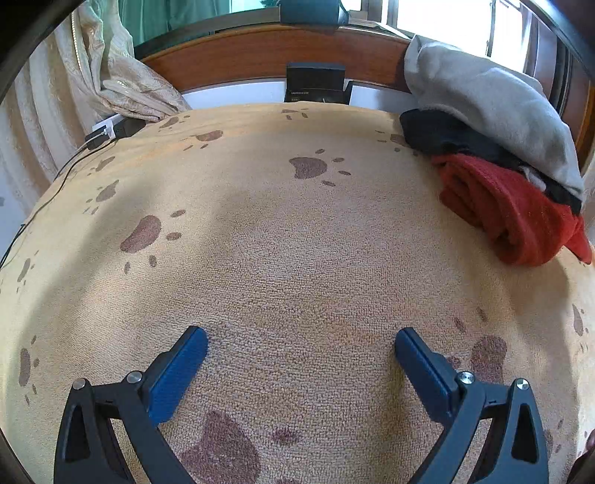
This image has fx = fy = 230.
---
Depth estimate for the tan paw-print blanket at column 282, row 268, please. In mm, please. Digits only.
135
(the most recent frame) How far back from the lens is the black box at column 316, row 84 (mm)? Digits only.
318
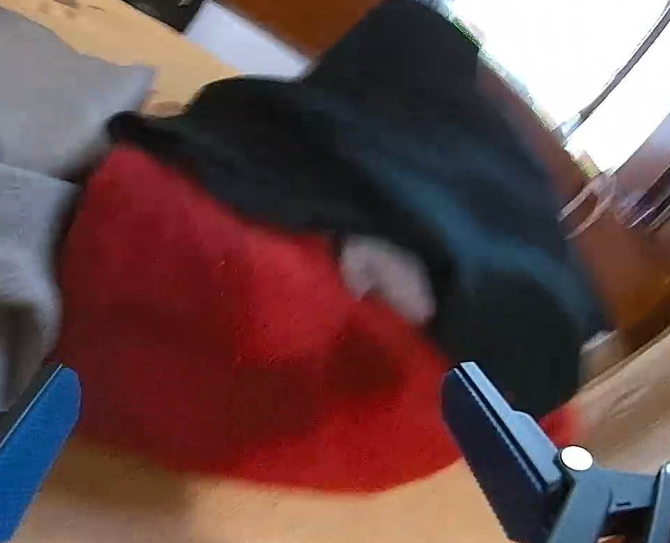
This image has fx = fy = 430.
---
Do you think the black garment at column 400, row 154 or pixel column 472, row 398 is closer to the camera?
pixel column 472, row 398
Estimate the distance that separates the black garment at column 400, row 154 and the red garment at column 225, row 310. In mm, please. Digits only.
132
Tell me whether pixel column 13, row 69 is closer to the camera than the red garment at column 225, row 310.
no
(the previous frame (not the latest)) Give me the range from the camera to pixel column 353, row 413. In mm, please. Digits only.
84
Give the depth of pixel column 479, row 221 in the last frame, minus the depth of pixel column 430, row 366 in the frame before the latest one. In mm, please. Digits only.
150
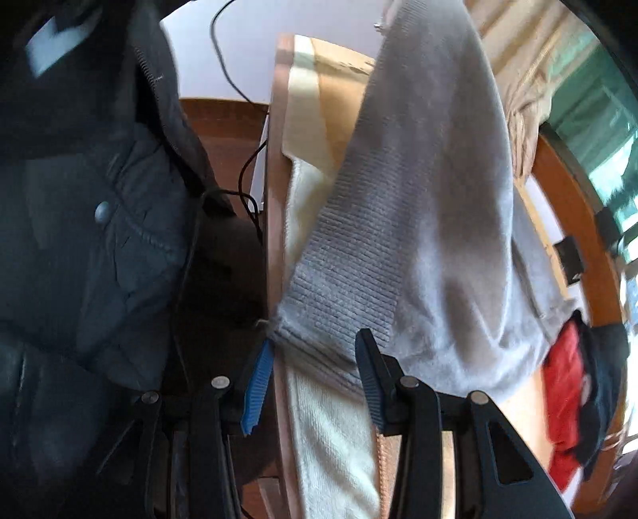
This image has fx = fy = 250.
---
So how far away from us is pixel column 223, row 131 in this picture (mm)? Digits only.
1127
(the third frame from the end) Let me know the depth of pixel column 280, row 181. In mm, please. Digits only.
189
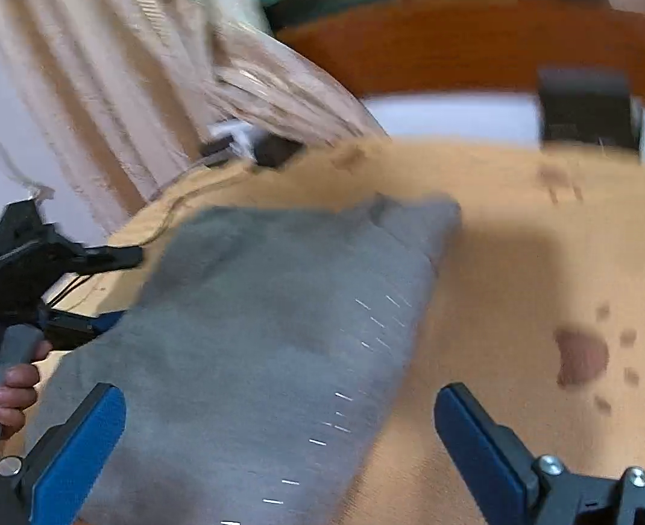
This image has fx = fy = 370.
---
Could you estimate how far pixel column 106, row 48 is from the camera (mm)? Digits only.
491
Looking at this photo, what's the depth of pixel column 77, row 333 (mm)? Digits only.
263
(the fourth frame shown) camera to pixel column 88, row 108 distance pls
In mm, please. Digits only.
639
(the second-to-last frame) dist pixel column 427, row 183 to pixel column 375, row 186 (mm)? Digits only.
45
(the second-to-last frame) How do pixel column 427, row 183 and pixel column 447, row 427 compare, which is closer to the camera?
pixel column 447, row 427
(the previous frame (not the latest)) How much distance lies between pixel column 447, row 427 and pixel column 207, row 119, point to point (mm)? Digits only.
1527
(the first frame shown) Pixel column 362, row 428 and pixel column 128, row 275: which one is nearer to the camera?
pixel column 362, row 428
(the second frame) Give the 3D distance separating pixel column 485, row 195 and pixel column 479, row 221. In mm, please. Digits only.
27
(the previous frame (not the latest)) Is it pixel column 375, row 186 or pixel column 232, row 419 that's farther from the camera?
pixel column 375, row 186
